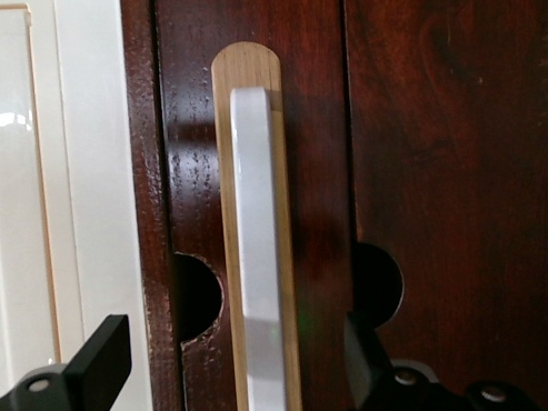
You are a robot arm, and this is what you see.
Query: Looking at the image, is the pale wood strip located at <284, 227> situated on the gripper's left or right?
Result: right
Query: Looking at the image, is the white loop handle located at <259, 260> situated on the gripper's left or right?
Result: right
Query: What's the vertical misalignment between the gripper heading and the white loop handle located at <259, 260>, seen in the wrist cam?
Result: up: 1.9 cm
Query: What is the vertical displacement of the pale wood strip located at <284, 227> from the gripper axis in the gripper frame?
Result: up: 2.6 cm
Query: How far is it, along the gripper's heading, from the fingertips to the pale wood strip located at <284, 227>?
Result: roughly 1.4 cm
